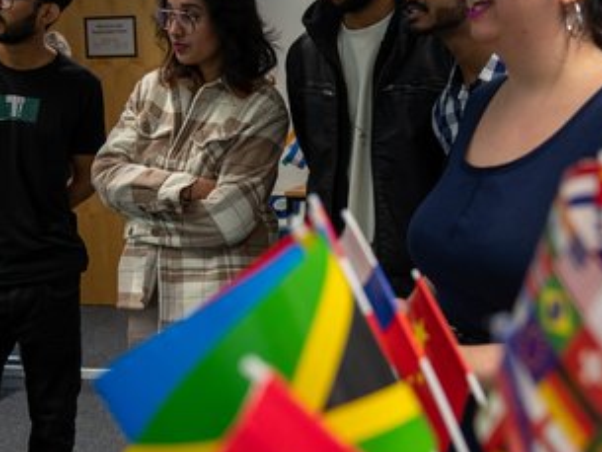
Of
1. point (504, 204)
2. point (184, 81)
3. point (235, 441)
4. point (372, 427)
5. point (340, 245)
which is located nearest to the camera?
point (235, 441)

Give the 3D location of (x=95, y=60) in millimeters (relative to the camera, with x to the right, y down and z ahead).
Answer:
(-1276, -1042, 5930)

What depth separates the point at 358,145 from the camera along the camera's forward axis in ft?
7.45

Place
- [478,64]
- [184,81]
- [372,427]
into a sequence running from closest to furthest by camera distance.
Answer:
[372,427], [478,64], [184,81]

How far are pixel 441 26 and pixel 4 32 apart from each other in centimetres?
115

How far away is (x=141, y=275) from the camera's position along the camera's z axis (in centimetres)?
240

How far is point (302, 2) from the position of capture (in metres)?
5.65

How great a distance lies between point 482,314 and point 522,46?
1.23 ft

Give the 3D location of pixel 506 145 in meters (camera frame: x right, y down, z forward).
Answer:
(0.28, -0.11, 1.24)

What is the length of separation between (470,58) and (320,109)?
443 mm

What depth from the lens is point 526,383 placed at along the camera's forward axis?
522mm

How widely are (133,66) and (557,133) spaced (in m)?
4.99

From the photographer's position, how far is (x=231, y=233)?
7.60ft

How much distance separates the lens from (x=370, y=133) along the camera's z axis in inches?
88.4

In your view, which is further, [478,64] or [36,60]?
[36,60]

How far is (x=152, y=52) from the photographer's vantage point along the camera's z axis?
5809mm

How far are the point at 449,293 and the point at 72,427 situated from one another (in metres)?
1.71

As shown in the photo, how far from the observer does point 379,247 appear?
2.14 metres

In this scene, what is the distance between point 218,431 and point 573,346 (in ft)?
0.70

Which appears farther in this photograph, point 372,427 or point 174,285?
point 174,285

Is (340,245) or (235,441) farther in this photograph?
(340,245)

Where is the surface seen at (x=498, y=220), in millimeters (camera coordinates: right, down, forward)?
(254, -7, 1174)

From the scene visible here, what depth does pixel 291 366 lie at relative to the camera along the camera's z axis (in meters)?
0.57
